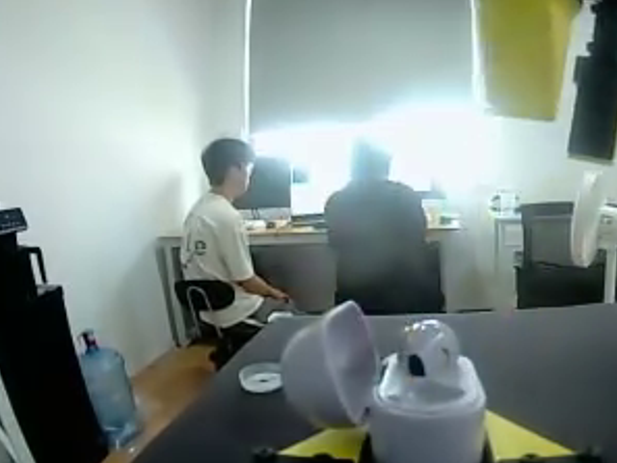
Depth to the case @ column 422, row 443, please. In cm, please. 8.0
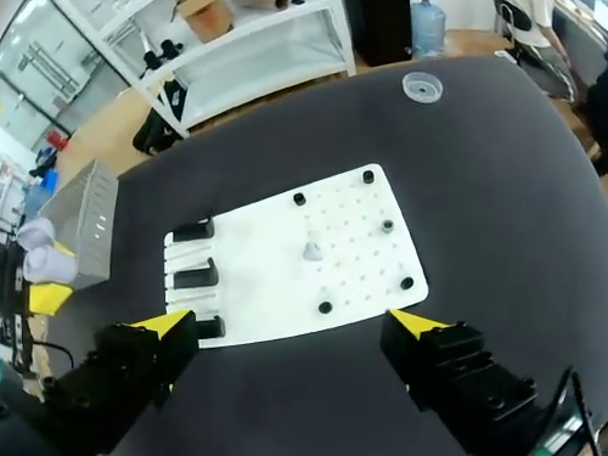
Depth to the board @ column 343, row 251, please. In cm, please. 25.8
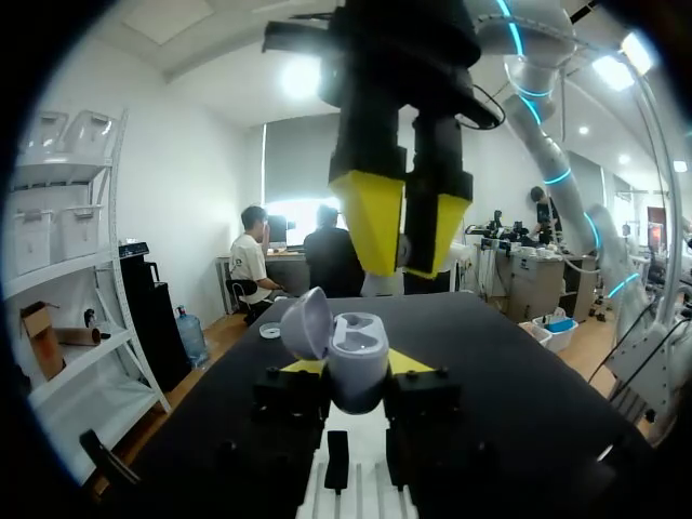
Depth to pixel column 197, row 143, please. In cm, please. 168.8
